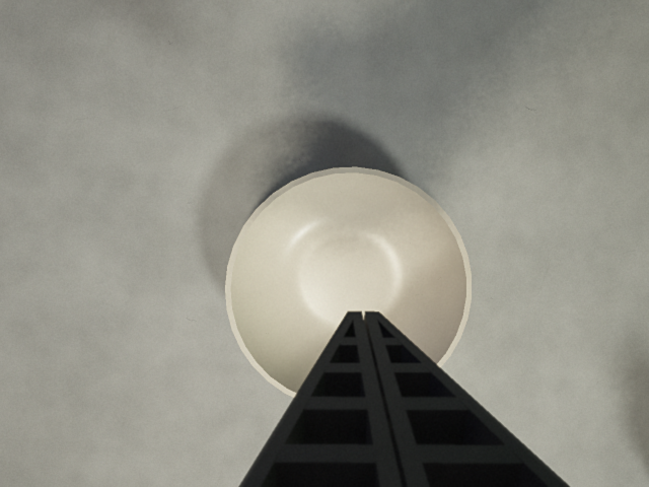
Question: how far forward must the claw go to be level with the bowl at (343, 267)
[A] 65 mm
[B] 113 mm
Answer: [B] 113 mm

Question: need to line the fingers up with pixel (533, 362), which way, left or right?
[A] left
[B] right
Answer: [B] right

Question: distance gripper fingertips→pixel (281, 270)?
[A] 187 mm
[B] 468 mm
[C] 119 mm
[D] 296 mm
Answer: [C] 119 mm

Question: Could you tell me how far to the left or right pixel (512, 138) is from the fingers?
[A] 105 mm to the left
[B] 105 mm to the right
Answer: [B] 105 mm to the right

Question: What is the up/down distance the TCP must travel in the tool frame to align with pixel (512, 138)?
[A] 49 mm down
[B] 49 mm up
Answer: [B] 49 mm up

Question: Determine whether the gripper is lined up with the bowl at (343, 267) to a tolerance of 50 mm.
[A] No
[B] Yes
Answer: [B] Yes

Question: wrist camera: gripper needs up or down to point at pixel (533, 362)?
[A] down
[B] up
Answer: [A] down

